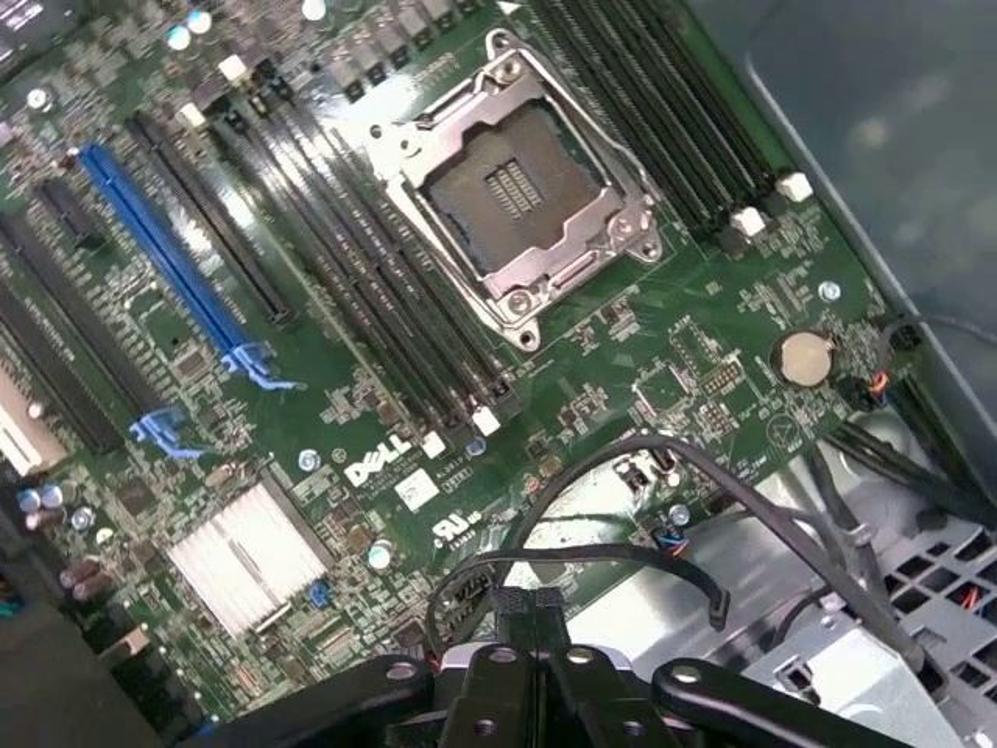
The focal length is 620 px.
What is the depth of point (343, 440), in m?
0.23
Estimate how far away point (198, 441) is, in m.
0.23
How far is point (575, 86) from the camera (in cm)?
22.5
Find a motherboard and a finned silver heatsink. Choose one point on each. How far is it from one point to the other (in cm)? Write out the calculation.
Motherboard: at (351, 264), depth: about 22.5 cm
Finned silver heatsink: at (246, 561), depth: about 22.2 cm
Offset across the image: about 11.5 cm
Depth offset = 22.5 - 22.2 = 0.3 cm
Straight-line distance = sqrt(offset across the image^2 + depth offset^2) = sqrt(11.5^2 + 0.3^2) = 11.5 cm
